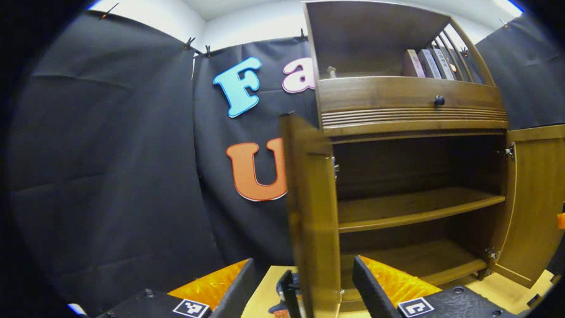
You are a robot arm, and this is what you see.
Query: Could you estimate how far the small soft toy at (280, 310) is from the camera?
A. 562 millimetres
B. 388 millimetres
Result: B
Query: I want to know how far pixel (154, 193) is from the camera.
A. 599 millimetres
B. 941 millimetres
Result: A
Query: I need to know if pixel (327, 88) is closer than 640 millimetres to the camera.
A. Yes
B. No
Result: A
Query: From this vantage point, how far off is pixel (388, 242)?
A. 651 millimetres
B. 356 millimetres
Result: A
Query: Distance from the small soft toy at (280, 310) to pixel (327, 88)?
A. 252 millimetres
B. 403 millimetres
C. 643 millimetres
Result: C
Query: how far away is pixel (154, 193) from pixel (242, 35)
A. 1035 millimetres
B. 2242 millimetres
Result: A
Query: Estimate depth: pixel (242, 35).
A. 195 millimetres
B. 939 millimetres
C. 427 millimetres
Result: B
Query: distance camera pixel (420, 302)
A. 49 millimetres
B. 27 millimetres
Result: A
